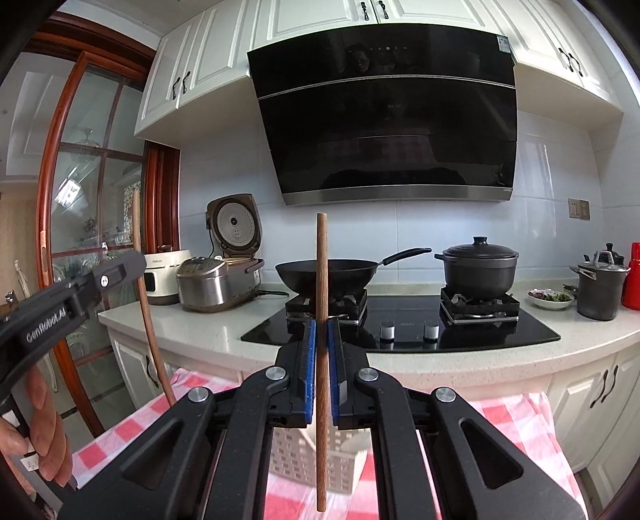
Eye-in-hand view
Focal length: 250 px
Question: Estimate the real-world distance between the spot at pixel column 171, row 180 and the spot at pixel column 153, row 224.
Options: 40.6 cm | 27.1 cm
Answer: 27.1 cm

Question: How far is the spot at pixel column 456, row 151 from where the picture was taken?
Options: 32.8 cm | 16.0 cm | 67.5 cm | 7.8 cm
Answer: 67.5 cm

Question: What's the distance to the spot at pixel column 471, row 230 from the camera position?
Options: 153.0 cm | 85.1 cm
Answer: 85.1 cm

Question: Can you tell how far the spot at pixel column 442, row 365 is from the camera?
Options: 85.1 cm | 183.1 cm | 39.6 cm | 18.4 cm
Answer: 39.6 cm

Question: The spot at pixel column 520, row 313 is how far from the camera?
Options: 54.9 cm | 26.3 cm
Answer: 54.9 cm

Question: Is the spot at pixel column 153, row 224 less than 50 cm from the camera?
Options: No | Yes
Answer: No

